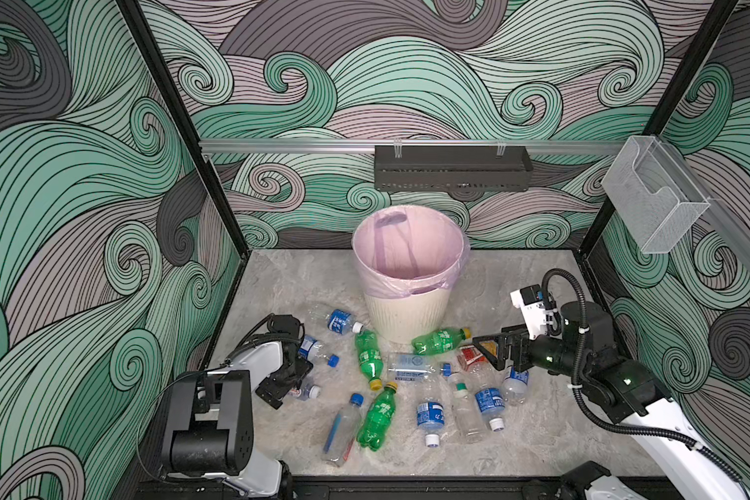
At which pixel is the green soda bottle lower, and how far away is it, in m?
(380, 416), 0.816 m
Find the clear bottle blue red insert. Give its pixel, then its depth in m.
(339, 440), 0.835 m
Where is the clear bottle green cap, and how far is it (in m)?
(469, 421), 0.869 m
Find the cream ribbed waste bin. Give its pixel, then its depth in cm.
(398, 320), 90.5 cm
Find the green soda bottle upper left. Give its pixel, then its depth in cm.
(365, 339), 98.3 cm
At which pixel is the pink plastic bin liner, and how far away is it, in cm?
(399, 251), 102.3 cm
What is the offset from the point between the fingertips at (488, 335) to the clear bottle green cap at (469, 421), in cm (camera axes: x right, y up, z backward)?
-0.8, -23.2, -15.4
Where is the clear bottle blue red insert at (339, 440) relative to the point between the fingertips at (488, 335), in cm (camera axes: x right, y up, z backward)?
-31.6, -26.3, -12.0
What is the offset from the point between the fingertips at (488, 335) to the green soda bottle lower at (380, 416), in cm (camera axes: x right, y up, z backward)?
-22.1, -20.0, -10.1
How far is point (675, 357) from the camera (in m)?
0.885
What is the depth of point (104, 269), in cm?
69.0
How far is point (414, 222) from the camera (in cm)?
96.0
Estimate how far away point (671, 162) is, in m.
0.842
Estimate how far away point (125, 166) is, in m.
0.737
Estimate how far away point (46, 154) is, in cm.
57.6
